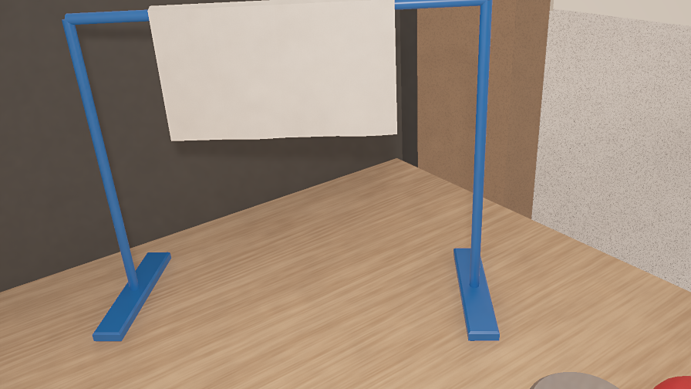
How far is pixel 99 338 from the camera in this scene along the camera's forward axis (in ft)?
2.078

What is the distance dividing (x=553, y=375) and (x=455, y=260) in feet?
0.753

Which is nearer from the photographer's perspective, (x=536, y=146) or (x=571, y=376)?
(x=571, y=376)

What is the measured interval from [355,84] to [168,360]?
0.324 metres

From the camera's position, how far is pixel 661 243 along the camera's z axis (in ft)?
6.438

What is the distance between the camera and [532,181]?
161.4cm

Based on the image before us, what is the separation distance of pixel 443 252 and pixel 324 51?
1.033 feet

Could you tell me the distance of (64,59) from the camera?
68.7cm

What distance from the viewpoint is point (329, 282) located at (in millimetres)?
710

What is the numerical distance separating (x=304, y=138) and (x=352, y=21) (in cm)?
37.6

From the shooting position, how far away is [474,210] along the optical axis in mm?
624

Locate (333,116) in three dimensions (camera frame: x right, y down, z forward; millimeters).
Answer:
(-11, -74, 584)

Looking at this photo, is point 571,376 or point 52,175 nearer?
point 571,376

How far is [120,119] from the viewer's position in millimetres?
745

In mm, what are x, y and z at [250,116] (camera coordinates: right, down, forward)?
(-91, -75, 587)

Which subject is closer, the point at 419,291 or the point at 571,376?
the point at 571,376

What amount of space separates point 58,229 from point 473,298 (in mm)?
498

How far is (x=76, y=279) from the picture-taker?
0.747m

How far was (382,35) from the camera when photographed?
1.801 ft

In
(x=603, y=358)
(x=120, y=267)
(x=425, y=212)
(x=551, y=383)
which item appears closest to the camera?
(x=551, y=383)

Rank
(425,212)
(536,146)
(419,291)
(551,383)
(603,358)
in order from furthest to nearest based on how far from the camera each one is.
(536,146), (425,212), (419,291), (603,358), (551,383)

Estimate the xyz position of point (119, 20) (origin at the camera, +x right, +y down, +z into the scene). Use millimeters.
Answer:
(-207, -159, 562)

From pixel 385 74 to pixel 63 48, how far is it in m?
0.374
